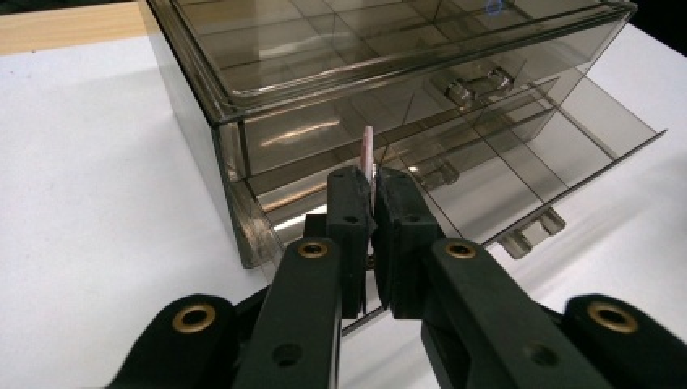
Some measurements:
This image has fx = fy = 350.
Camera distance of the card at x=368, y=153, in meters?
Approximately 0.122 m.

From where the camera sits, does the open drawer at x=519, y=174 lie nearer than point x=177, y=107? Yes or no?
No.

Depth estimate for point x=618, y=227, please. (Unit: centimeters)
Approximately 23.6 cm.

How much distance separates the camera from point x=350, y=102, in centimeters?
Approximately 12.4 cm.

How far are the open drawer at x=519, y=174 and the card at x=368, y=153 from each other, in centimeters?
Approximately 17.7 cm.

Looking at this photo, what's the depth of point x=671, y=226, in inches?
Approximately 9.6 in.

